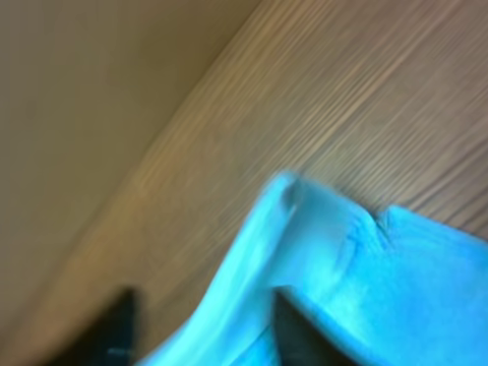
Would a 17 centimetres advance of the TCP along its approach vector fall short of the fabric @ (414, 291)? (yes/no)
no

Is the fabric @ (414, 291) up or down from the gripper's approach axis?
You'd move down.

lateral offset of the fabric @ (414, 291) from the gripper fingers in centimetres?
Estimate: 16.7 centimetres right.

